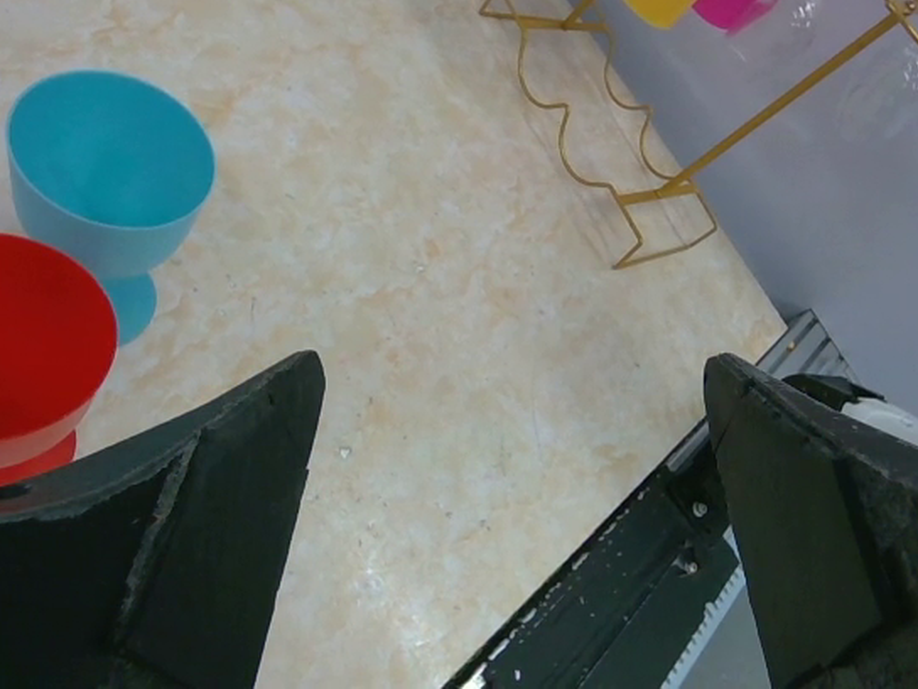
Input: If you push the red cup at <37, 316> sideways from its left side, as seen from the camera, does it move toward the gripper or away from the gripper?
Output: toward the gripper
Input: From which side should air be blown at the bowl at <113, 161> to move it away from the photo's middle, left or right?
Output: right
